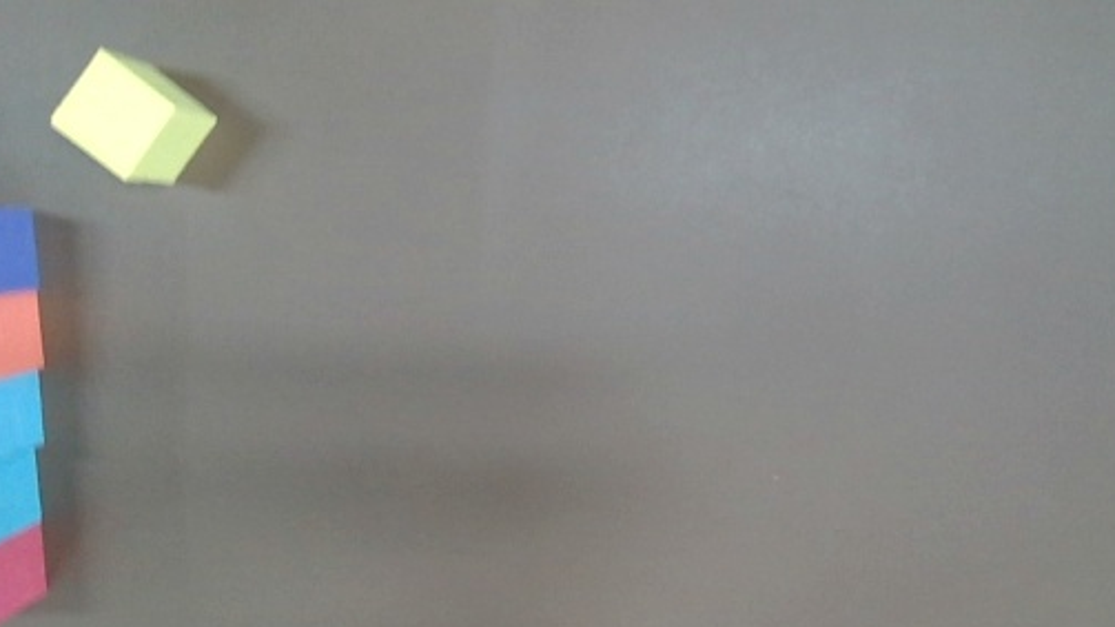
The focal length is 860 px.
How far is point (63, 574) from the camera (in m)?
0.678
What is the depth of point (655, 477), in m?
0.678
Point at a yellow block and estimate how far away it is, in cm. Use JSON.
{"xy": [127, 114], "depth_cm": 56.7}
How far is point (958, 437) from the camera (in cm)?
67.8
